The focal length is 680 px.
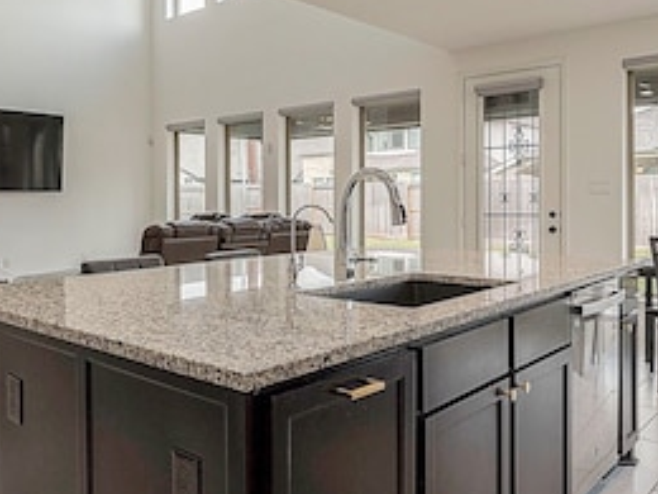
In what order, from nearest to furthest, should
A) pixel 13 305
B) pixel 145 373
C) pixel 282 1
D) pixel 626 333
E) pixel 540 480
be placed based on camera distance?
pixel 145 373
pixel 13 305
pixel 540 480
pixel 626 333
pixel 282 1

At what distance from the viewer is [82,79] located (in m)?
8.50

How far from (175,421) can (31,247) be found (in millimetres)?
7504

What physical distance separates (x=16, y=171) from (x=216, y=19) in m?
3.28

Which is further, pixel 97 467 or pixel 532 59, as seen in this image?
pixel 532 59

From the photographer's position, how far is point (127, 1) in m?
9.00

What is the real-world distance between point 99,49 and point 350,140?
3865 millimetres

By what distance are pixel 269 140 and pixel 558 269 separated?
19.0 ft

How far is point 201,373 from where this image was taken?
1269 mm

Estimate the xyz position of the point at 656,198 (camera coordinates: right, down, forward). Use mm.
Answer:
(2528, -447, 5962)

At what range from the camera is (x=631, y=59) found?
5762 millimetres

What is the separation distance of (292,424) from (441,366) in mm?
571

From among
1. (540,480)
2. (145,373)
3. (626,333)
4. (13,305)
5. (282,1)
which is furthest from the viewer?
(282,1)

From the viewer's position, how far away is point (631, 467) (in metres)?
3.40

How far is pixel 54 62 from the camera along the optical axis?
8133 mm

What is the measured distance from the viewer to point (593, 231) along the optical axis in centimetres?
617

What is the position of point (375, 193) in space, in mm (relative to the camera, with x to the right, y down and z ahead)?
(454, -622, 7610)

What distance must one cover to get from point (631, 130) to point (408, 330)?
5.00 metres

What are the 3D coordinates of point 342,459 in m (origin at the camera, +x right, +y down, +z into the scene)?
(0.01, 0.43, 1.53)

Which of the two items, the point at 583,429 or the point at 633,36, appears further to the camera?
the point at 633,36

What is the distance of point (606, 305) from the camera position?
2.92 meters

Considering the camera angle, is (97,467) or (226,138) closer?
(97,467)

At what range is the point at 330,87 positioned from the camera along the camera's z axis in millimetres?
7625
